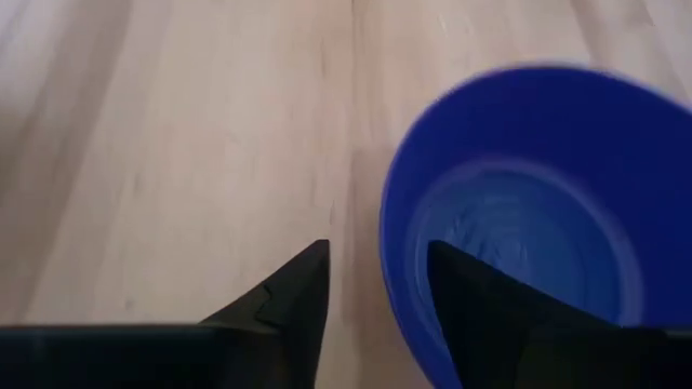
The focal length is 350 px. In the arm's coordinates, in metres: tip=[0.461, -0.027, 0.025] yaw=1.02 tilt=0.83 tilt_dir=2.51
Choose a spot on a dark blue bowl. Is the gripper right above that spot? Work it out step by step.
Dark blue bowl: at (536, 177)
Going straight down, the gripper lands at: (369, 280)
Gap right in the picture ≈ 0.069 m
Gap up in the picture ≈ 0.040 m
Picture right, in the arm's axes = (cos(yaw), sin(yaw)) = (cos(1.02), sin(1.02)) = (0.523, 0.852)
Picture up, in the arm's axes = (-sin(yaw), cos(yaw)) = (-0.852, 0.523)
Move = gap right × picture right + gap up × picture up = 0.069 × (0.523, 0.852) + 0.040 × (-0.852, 0.523) = (0.002, 0.080) m
Goal = tip + move = (0.461, -0.027) + (0.002, 0.080) = (0.463, 0.053) m
Length of the move = √(0.002² + 0.080²) = 0.080 m
Lined up (within 0.02 m)? 0.080 ≥ 0.02, so no
